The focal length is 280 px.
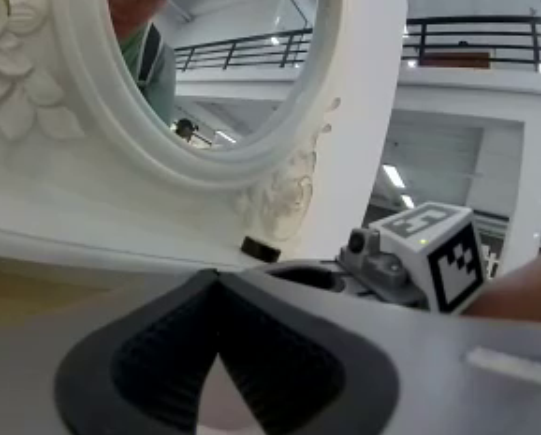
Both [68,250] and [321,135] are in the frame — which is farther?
[321,135]

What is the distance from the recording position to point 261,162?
418mm

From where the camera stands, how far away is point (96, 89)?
19.2 centimetres

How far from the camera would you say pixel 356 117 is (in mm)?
710

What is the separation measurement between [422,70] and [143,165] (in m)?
3.434

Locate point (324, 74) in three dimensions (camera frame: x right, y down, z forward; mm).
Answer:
(114, -266, 498)

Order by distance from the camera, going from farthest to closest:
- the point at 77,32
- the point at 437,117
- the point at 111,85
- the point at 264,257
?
the point at 437,117 → the point at 264,257 → the point at 111,85 → the point at 77,32

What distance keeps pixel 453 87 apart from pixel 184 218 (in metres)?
3.288

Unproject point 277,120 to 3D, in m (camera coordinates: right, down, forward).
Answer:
(0.017, -0.166, 0.478)

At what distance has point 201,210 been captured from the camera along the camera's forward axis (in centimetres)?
36.5

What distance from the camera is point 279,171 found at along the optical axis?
0.477m

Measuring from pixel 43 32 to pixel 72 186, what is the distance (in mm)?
141

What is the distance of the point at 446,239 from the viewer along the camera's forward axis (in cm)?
19.1

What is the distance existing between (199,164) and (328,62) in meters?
0.358

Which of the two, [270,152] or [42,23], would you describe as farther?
[270,152]

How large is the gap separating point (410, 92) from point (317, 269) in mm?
3297

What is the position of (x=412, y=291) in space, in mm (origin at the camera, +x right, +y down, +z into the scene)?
(97, 53, 197)

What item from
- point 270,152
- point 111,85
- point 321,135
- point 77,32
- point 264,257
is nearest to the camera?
point 77,32

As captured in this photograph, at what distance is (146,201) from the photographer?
29.4 cm

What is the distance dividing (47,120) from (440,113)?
10.931 feet

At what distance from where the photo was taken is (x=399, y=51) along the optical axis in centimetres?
108.2

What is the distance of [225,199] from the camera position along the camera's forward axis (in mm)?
393
